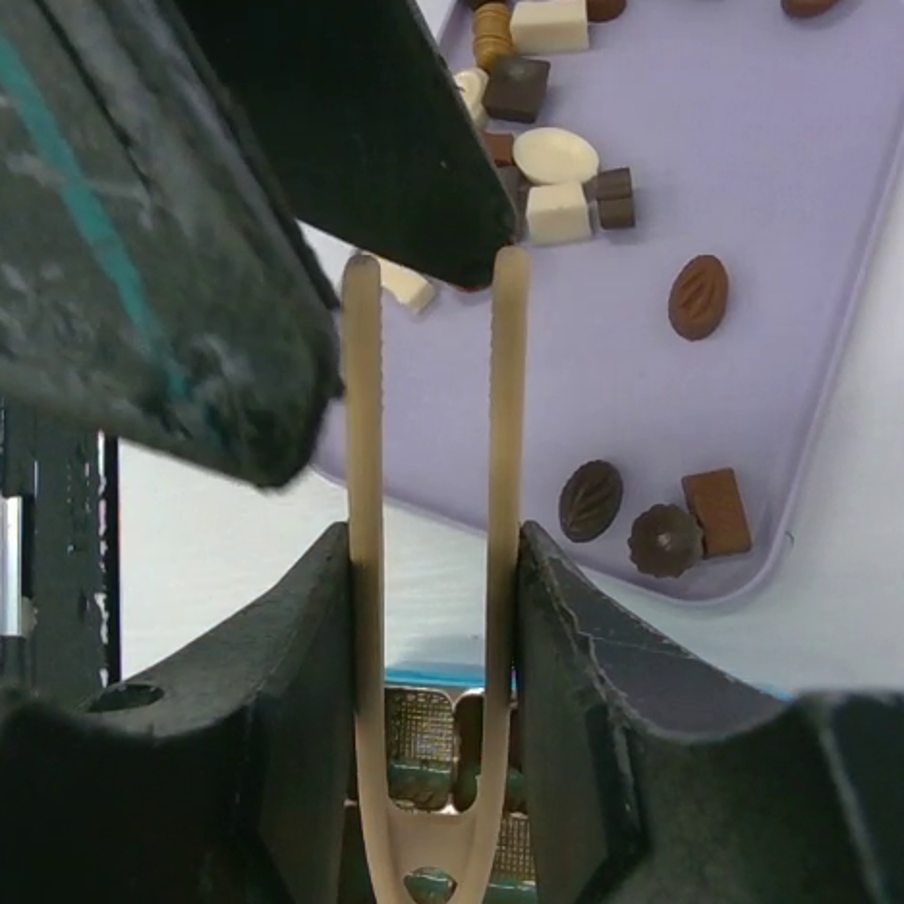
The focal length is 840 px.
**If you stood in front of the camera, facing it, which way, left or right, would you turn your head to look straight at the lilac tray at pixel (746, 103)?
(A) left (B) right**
(A) left

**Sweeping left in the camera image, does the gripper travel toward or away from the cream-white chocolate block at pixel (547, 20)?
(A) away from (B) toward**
(A) away from

